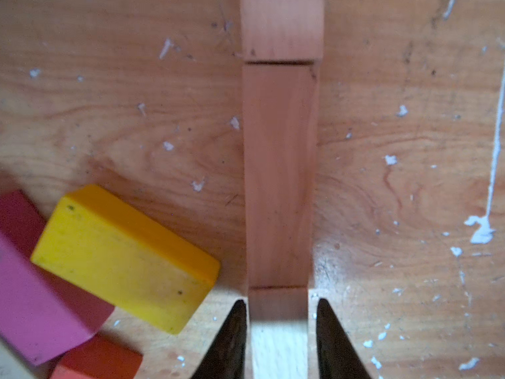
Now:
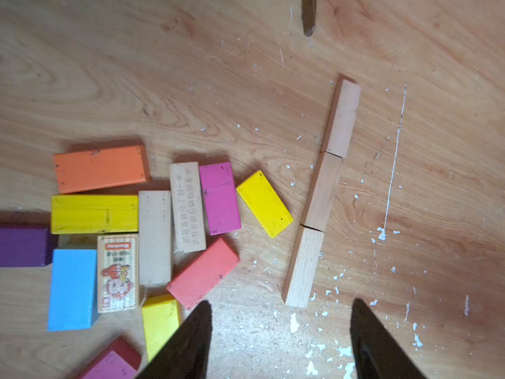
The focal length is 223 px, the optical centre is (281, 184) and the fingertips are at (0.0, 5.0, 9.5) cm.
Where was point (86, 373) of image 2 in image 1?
out of view
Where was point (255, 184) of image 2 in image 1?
[69, 234]
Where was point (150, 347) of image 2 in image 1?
out of view
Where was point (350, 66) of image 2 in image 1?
out of view
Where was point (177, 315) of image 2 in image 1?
out of view
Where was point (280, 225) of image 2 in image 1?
[181, 307]
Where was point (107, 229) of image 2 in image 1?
out of view
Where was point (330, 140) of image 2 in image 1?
[247, 19]
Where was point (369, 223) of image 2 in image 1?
[440, 216]
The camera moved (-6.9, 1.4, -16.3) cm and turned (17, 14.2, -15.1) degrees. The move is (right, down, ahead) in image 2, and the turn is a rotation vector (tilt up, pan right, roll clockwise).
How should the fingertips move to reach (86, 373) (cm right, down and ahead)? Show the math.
Same point in image 1: out of view, so can't triangulate
Estimated depth ~ 18.0 cm
Right of the camera ~ -15.7 cm
Down from the camera ~ 14.3 cm
From the fingertips = (right, down, depth) - fingertips = (-15.7, 14.3, 18.0) - (0.0, 5.0, 9.5) = (-15.7, 9.3, 8.5) cm
Is that point where the fingertips would close? no
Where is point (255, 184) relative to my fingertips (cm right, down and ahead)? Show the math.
Same point in image 1: (69, 234)
Lens distortion: small
Without the rotation = (69, 234) rotated by (-17, -14.2, 15.1) degrees = (-127, 246)
Disparity in x = -127 - 255 = -382 px
Pixels from centre = -127 - 281 = -408 px
Depth = (focal length * move right - pixels from centre * move ahead) / disparity = (223 * (-6.9) - (-408) * (-16.3)) / (-382) = (-1538.7 - 6650.4) / (-382) = -8189.1 / (-382) = 21.4 cm
Right of the camera = (x - centre x) * depth / focal length = (255 - 281) * 21.4 / 223 = -2.5 cm
Down from the camera = (y - centre y) * depth / focal length = (184 - 184) * 21.4 / 223 = 0.0 cm
From the fingertips = (right, down, depth) - fingertips = (-2.5, 0.0, 21.4) - (0.0, 5.0, 9.5) = (-2.5, -5.0, 11.9) cm
Is that point where the fingertips would close? no
